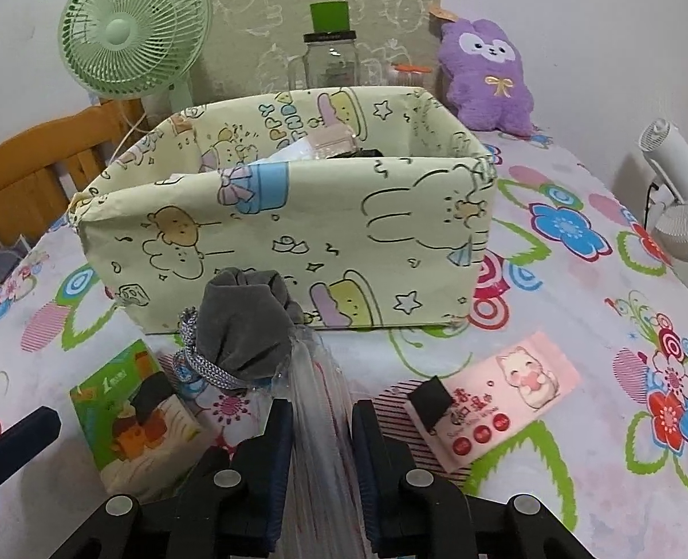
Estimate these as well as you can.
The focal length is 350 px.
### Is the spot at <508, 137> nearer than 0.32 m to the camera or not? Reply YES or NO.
NO

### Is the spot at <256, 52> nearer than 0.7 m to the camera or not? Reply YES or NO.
YES

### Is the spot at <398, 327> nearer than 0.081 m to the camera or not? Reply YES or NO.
NO

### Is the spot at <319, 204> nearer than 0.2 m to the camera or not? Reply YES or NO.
YES

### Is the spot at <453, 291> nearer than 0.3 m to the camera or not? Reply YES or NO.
YES

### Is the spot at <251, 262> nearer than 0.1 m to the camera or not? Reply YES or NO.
NO

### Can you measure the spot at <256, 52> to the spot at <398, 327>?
0.561 m

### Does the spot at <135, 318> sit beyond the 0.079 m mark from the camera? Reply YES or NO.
YES

